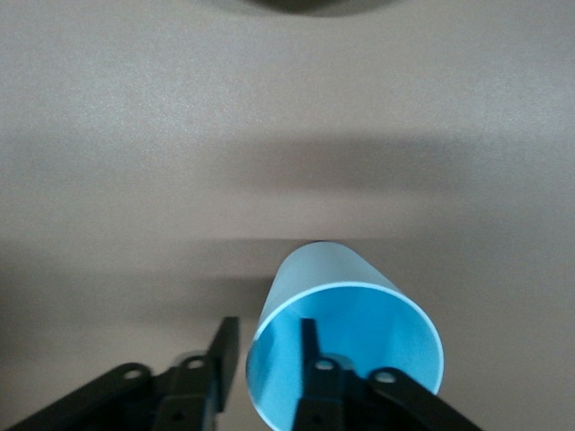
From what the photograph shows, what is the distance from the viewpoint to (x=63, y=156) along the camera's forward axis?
7.58 inches

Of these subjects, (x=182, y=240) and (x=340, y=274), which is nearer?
(x=340, y=274)

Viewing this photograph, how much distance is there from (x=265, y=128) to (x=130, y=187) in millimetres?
84

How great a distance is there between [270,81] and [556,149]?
0.550ft

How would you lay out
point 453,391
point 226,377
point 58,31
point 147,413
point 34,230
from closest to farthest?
1. point 147,413
2. point 226,377
3. point 58,31
4. point 34,230
5. point 453,391

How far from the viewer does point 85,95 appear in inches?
7.30

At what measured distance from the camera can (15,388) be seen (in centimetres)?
22.7

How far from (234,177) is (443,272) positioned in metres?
0.140

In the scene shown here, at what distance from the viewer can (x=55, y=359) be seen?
22.3cm

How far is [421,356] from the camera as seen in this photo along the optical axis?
0.475 feet

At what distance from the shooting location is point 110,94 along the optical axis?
18.6cm

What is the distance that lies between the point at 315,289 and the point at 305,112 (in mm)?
105

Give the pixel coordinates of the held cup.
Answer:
(347, 337)

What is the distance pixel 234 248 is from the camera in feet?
0.682

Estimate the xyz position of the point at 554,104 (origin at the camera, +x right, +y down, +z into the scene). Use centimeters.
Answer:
(14.8, -6.4, 19.3)

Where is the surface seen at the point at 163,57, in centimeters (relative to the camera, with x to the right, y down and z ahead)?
(-6.6, -8.5, 18.2)

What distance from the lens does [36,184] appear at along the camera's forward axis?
19.6 cm
